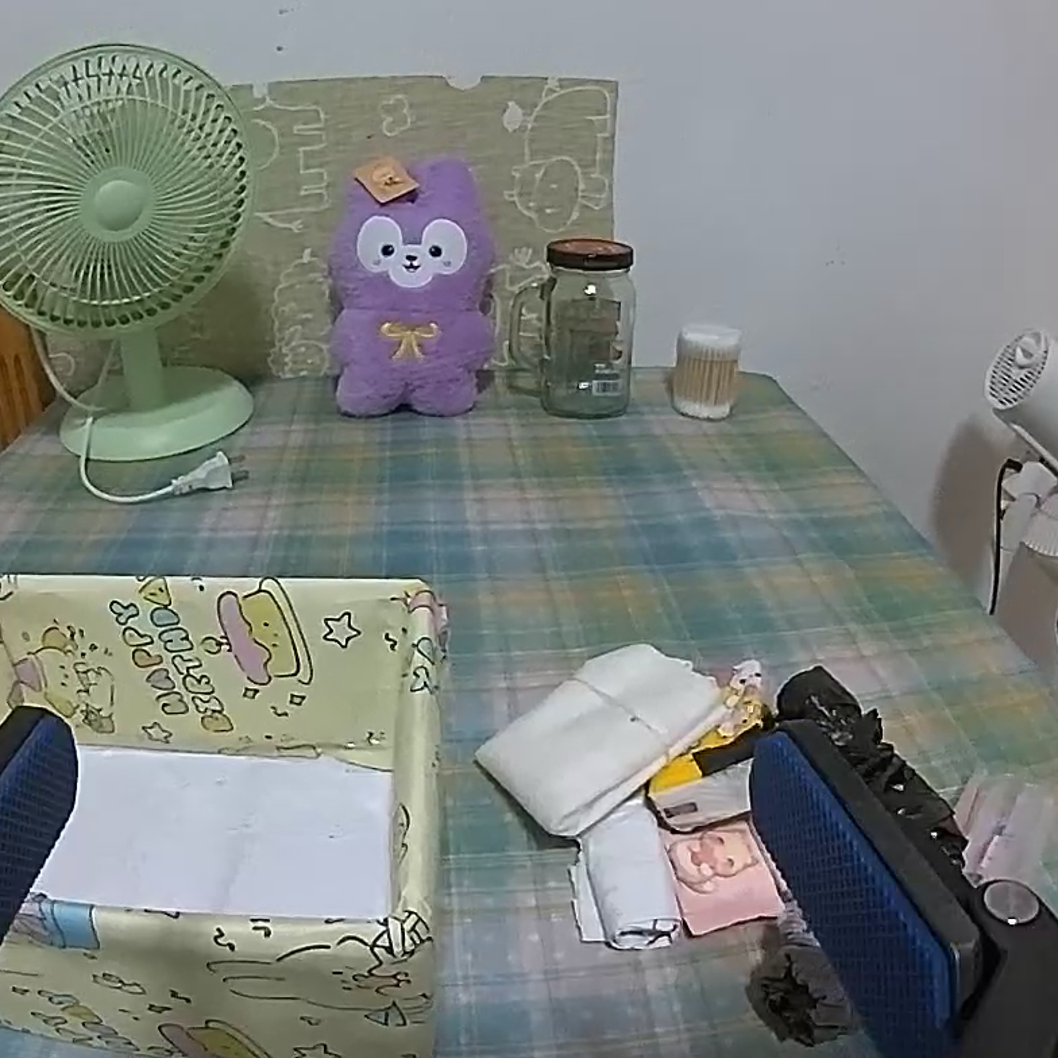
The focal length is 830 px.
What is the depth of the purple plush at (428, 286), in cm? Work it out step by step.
Actual size ≈ 12.5 cm
Edge pixels: (335, 286), (485, 286)
Apparent size = 485 - 335 = 150 px
Distance = focal length * actual size / apparent size = 830 * 12.5 / 150 = 69.2 cm
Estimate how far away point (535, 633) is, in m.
0.43
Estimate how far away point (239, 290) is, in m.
0.75
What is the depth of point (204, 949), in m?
0.17
